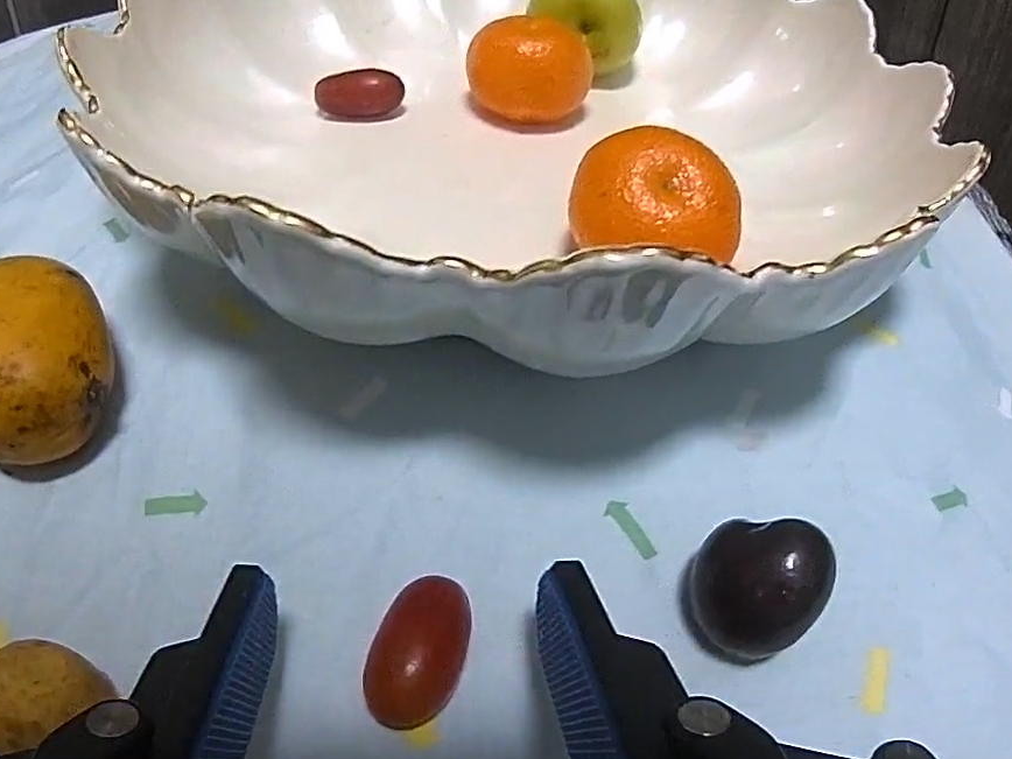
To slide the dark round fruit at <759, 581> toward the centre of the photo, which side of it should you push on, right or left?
Right.
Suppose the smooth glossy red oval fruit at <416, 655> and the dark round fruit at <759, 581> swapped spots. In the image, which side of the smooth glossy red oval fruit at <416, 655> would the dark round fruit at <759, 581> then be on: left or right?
Left.
